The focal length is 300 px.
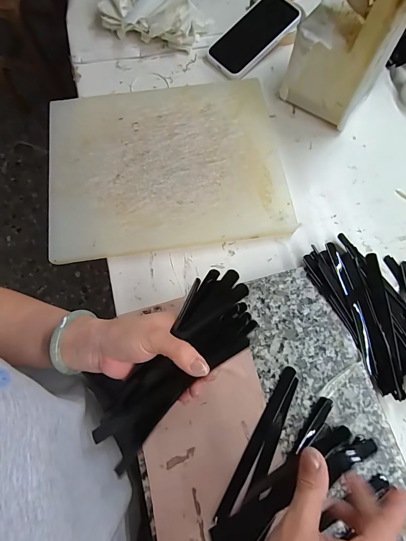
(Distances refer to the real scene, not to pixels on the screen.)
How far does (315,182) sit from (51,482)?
1.562 feet

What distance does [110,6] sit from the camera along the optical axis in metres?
0.533

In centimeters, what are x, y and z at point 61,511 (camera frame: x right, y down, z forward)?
(-10.6, 18.1, 22.2)

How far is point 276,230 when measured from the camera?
1.388 ft

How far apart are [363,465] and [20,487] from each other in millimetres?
330

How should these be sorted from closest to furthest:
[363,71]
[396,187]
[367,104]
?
[363,71] < [396,187] < [367,104]

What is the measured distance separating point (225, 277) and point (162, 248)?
0.533 ft

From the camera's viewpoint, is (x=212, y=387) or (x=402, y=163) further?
(x=402, y=163)

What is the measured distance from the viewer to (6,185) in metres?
1.281

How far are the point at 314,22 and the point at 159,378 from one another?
48.6cm

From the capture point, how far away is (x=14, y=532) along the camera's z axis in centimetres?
19.5

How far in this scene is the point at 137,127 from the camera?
0.468 m

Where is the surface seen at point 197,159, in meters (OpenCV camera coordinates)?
(-0.008, -0.168, 0.451)

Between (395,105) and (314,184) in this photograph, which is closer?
(314,184)

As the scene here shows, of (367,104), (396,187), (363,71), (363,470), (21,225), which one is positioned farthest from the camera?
(21,225)

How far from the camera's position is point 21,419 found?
0.228 m

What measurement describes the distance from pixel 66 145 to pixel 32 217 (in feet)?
3.061

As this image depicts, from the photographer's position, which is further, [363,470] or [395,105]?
[395,105]

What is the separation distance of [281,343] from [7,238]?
49.25 inches

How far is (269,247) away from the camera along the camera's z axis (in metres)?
0.429

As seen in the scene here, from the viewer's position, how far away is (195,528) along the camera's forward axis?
0.304m

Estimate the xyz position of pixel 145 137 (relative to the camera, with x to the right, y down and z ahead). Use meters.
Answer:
(-0.089, -0.207, 0.462)

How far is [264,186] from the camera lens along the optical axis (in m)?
0.438
